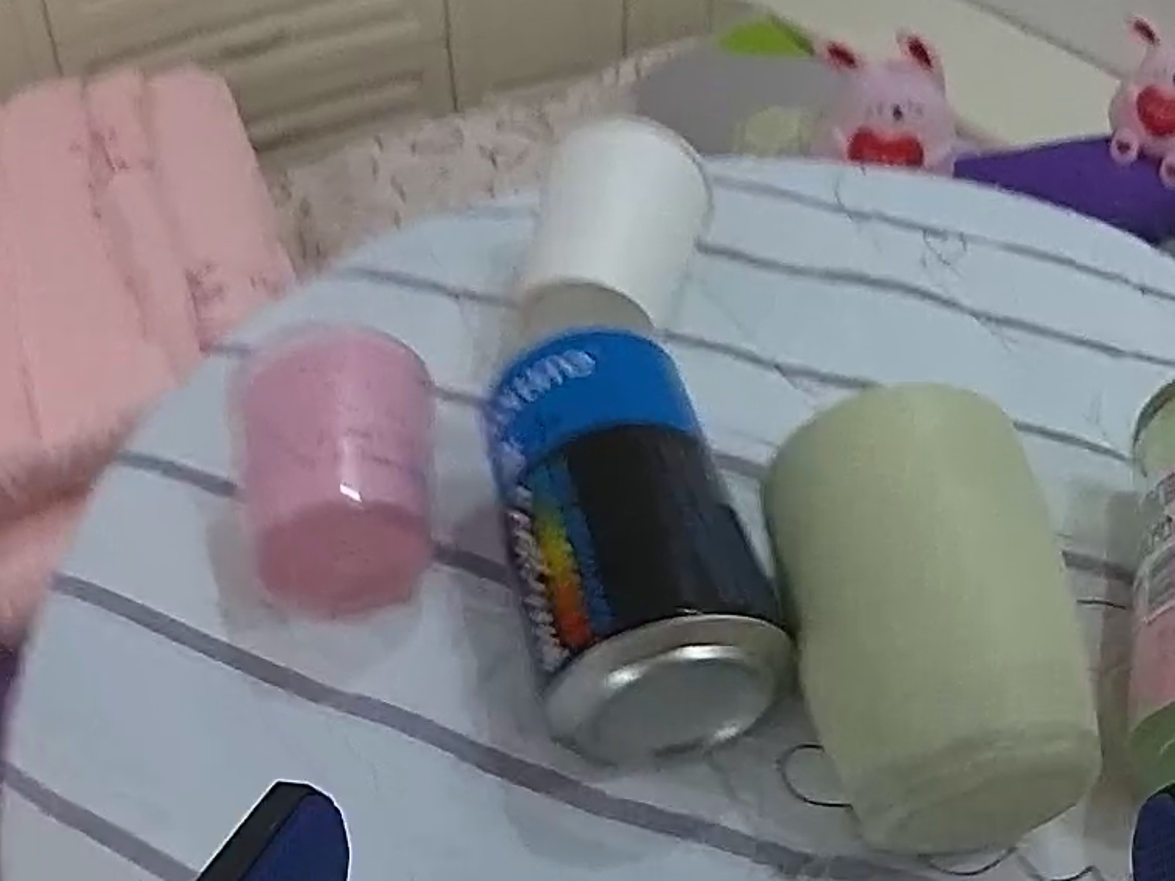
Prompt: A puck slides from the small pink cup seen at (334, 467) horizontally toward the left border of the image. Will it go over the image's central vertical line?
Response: no

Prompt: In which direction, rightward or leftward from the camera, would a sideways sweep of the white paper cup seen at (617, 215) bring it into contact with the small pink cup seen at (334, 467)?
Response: leftward

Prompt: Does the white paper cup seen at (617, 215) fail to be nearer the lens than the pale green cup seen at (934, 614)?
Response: yes

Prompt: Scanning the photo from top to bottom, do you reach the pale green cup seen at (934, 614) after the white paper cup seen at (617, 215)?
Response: yes

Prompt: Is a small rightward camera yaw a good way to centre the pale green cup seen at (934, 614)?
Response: yes

